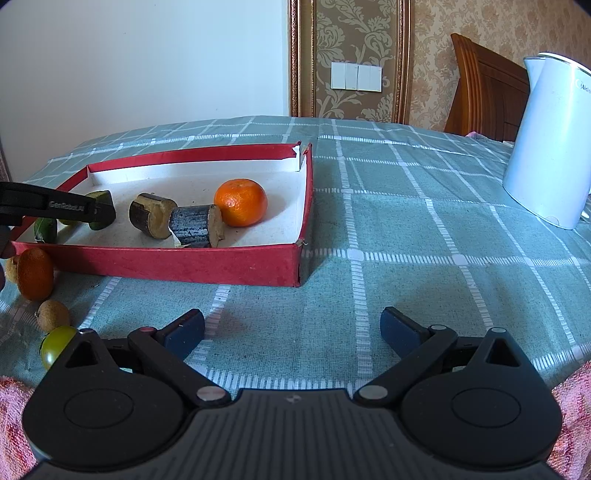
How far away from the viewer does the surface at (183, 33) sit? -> Seen from the camera, the surface at (183, 33) lies at a depth of 62.0 centimetres.
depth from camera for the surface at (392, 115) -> The distance from the camera to the surface at (392, 115) is 82.8 centimetres.
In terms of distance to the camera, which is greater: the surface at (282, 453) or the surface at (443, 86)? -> Measured from the camera, the farther of the surface at (282, 453) and the surface at (443, 86) is the surface at (443, 86).
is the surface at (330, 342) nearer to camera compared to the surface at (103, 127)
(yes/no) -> Yes
